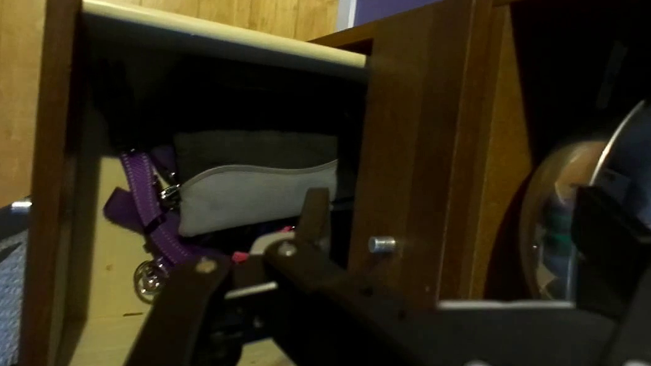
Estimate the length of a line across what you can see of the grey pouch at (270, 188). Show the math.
Physical span: about 15.8 cm
Endpoints: (179, 206), (336, 176)
Apparent span = sqrt((336 - 179)^2 + (206 - 176)^2) = 160 px
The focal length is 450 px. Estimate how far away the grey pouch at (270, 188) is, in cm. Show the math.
Distance = focal length * physical span / apparent span = 450 * 15.8 / 160 = 44.4 cm
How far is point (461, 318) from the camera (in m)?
0.087
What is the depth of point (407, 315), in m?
0.085
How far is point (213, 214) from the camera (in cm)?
44.2
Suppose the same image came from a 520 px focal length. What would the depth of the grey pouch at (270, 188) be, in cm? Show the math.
Distance = focal length * physical span / apparent span = 520 * 15.8 / 160 = 51.4 cm
